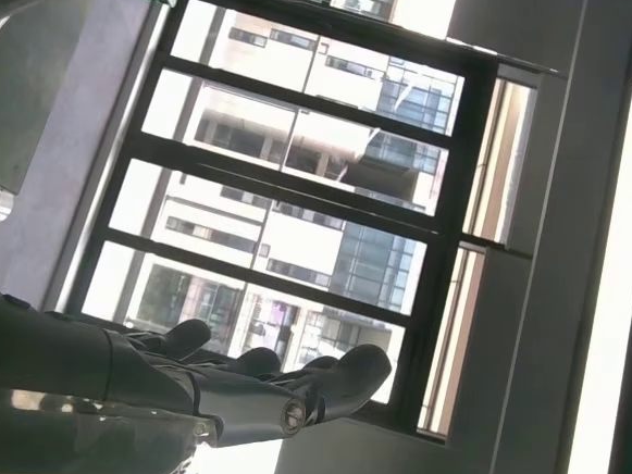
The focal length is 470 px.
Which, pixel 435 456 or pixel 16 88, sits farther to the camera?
pixel 435 456

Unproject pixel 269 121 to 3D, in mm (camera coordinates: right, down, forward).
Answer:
(-323, -783, 3155)

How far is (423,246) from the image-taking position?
3074 mm

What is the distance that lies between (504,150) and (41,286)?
294.4 cm

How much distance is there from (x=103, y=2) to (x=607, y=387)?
278.0cm

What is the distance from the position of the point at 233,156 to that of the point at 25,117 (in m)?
2.449

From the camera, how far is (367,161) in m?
3.157

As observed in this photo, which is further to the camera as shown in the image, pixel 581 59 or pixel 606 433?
pixel 581 59

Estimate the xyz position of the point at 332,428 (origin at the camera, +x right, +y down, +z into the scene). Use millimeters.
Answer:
(89, 1139, 2793)

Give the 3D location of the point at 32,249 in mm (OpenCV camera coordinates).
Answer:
(-1459, 64, 2246)

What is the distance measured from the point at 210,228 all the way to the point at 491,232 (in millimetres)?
1776

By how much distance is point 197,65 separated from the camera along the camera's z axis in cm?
315.3

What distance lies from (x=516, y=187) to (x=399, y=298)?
100.6cm

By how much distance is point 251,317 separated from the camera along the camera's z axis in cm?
295.1

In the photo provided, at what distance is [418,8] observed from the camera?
3.286 m

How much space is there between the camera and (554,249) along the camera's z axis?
285.4 cm

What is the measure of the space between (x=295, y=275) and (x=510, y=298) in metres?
1.305

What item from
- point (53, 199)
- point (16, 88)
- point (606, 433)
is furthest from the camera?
point (53, 199)

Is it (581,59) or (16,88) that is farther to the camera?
(581,59)

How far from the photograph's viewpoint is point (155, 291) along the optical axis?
293.3 centimetres

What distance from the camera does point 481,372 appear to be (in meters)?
2.882

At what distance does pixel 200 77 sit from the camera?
10.367 feet

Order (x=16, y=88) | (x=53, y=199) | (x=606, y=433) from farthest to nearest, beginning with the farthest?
(x=53, y=199), (x=606, y=433), (x=16, y=88)
